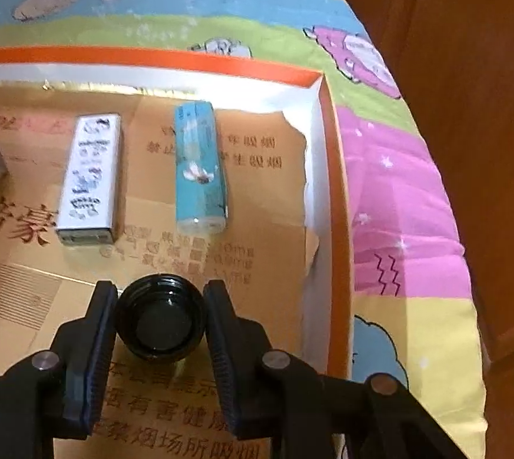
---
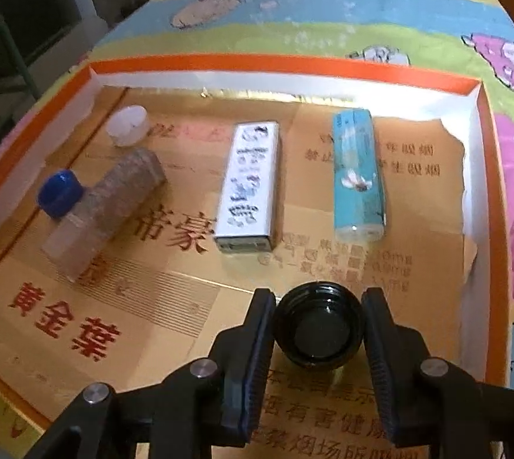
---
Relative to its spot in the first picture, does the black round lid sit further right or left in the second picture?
right
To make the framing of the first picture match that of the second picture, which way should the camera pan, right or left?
left
